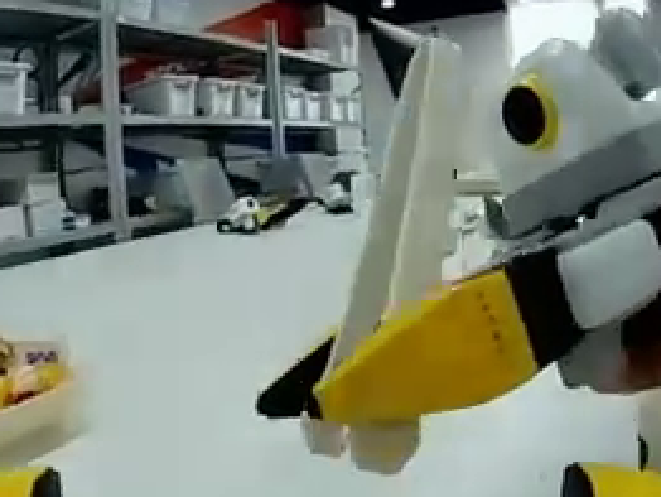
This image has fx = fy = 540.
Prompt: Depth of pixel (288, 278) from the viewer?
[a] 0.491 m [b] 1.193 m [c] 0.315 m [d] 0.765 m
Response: [d]

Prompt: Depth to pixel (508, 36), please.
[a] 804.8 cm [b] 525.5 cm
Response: [b]

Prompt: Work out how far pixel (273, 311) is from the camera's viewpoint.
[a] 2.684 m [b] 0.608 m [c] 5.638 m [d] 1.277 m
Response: [b]

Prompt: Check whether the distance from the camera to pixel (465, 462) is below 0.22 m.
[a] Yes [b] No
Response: [b]

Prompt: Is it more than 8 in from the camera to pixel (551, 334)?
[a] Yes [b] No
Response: [b]

